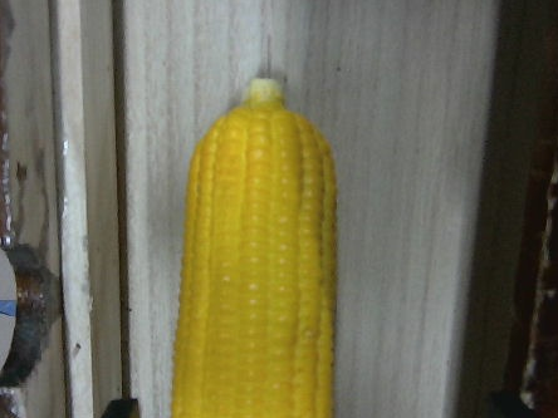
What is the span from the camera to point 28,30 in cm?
15.0

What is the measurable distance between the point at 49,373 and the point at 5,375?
0.050 ft

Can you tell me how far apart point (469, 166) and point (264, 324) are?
10.0cm

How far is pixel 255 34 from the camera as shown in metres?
0.208

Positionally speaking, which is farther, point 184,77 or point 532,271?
point 184,77

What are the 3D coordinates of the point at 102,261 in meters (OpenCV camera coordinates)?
(-0.060, 0.018, 0.197)

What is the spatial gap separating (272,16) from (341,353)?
5.13 inches

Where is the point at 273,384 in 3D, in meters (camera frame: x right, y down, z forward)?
(-0.002, 0.054, 0.179)

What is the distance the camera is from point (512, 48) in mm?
212

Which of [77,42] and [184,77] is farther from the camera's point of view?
[184,77]

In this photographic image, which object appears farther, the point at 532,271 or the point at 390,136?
the point at 390,136

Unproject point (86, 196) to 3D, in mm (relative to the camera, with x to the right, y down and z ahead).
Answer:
(-59, -4, 178)

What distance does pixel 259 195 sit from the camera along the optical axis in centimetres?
17.6

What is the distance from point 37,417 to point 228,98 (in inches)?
4.78

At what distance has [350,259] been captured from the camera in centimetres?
22.4

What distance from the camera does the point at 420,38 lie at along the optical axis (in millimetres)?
211

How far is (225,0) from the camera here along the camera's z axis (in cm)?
20.6

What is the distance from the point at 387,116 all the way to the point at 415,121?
0.010 meters

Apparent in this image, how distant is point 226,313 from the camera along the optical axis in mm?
176

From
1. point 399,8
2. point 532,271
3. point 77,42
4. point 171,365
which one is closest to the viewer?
point 532,271

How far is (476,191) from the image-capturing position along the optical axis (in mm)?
221

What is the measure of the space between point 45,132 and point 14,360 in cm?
6.6

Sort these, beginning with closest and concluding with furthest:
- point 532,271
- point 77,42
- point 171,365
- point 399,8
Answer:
point 532,271, point 77,42, point 399,8, point 171,365
